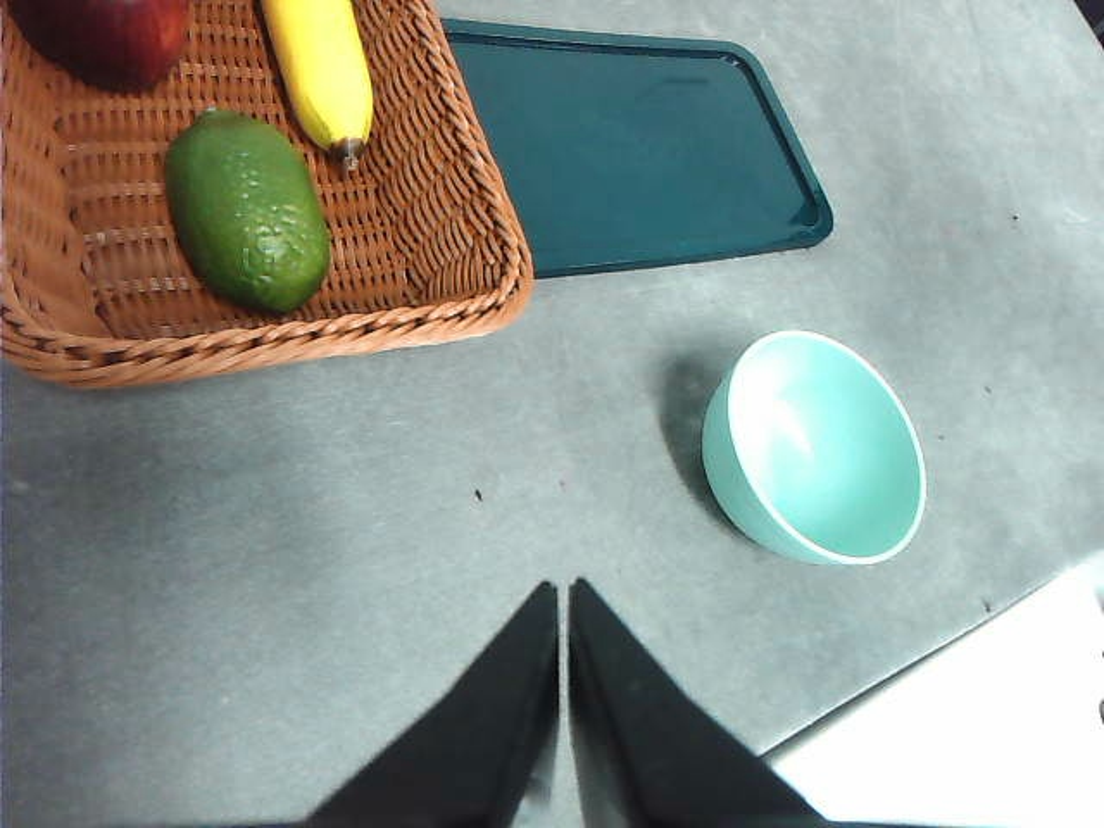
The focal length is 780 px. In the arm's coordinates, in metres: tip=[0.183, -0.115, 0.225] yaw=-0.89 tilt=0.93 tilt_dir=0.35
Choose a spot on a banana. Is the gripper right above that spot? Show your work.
Banana: pixel (319, 69)
Where the gripper would land: (346, 744)
Error right in the picture ≈ -0.056 m
Error up in the picture ≈ 0.266 m
Picture right, in the arm's axes = (cos(yaw), sin(yaw)) = (cos(-0.89), sin(-0.89)) = (0.629, -0.777)
Picture up, in the arm's axes = (-sin(yaw), cos(yaw)) = (0.777, 0.629)
Move = error right · picture right + error up · picture up = -0.056 · (0.629, -0.777) + 0.266 · (0.777, 0.629) = (0.171, 0.211) m
Target = tip + move = (0.183, -0.115) + (0.171, 0.211) = (0.354, 0.096) m
Distance to move = √(0.171² + 0.211²) = 0.272 m
Lined up (within 0.02 m)? 0.272 ≥ 0.02, so no
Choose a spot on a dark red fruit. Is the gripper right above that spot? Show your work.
Dark red fruit: pixel (106, 30)
Where the gripper would land: (346, 744)
Error right in the picture ≈ -0.134 m
Error up in the picture ≈ 0.241 m
Picture right, in the arm's axes = (cos(yaw), sin(yaw)) = (cos(-0.89), sin(-0.89)) = (0.629, -0.777)
Picture up, in the arm's axes = (-sin(yaw), cos(yaw)) = (0.777, 0.629)
Move = error right · picture right + error up · picture up = -0.134 · (0.629, -0.777) + 0.241 · (0.777, 0.629) = (0.103, 0.256) m
Target = tip + move = (0.183, -0.115) + (0.103, 0.256) = (0.286, 0.141) m
Distance to move = √(0.103² + 0.256²) = 0.276 m
Lined up (within 0.02 m)? 0.276 ≥ 0.02, so no
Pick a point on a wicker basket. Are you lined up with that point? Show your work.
Wicker basket: pixel (468, 206)
Where the gripper would land: (346, 744)
Error right in the picture ≈ 0.014 m
Error up in the picture ≈ 0.213 m
Picture right, in the arm's axes = (cos(yaw), sin(yaw)) = (cos(-0.89), sin(-0.89)) = (0.629, -0.777)
Picture up, in the arm's axes = (-sin(yaw), cos(yaw)) = (0.777, 0.629)
Move = error right · picture right + error up · picture up = 0.014 · (0.629, -0.777) + 0.213 · (0.777, 0.629) = (0.174, 0.123) m
Target = tip + move = (0.183, -0.115) + (0.174, 0.123) = (0.357, 0.008) m
Distance to move = √(0.174² + 0.123²) = 0.213 m
Lined up (within 0.02 m)? 0.213 ≥ 0.02, so no
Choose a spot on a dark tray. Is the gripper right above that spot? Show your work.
Dark tray: pixel (628, 149)
Where the gripper would land: (346, 744)
Error right in the picture ≈ 0.123 m
Error up in the picture ≈ 0.339 m
Picture right, in the arm's axes = (cos(yaw), sin(yaw)) = (cos(-0.89), sin(-0.89)) = (0.629, -0.777)
Picture up, in the arm's axes = (-sin(yaw), cos(yaw)) = (0.777, 0.629)
Move = error right · picture right + error up · picture up = 0.123 · (0.629, -0.777) + 0.339 · (0.777, 0.629) = (0.341, 0.118) m
Target = tip + move = (0.183, -0.115) + (0.341, 0.118) = (0.524, 0.003) m
Distance to move = √(0.341² + 0.118²) = 0.361 m
Lined up (within 0.02 m)? 0.361 ≥ 0.02, so no
